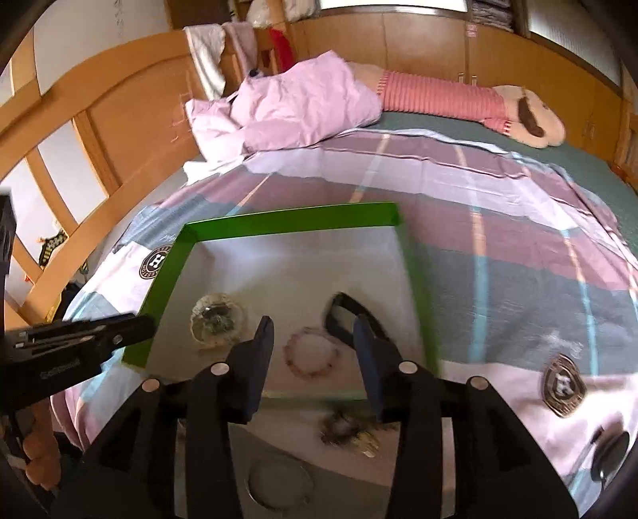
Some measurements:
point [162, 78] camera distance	429 mm
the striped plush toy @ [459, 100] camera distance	649 mm
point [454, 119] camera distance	700 mm
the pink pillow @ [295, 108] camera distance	548 mm
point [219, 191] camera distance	482 mm
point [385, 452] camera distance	155 mm
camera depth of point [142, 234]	388 mm
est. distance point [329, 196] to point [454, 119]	707 mm
